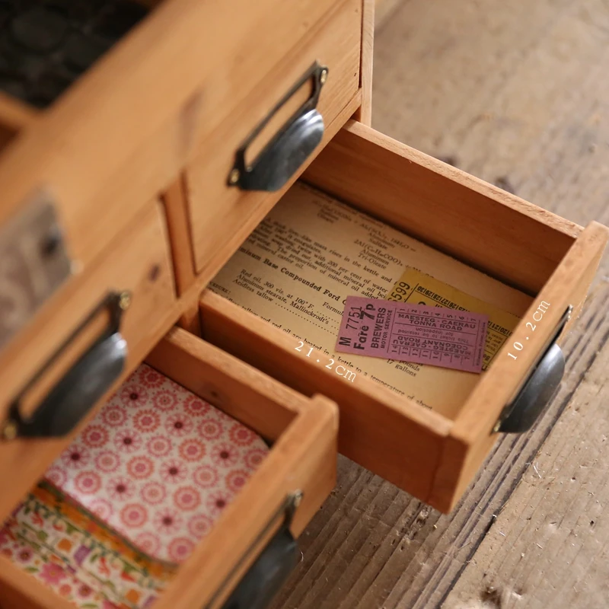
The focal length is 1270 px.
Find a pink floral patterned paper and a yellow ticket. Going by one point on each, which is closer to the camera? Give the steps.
Pink floral patterned paper: at (157, 464), depth ≈ 54.7 cm
Yellow ticket: at (457, 301), depth ≈ 61.9 cm
Comparison: 54.7 < 61.9
Closer to the camera: pink floral patterned paper
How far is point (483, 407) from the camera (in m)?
0.527
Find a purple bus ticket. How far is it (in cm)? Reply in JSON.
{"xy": [413, 333], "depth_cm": 60.5}
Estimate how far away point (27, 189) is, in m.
0.420
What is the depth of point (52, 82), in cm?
48.2
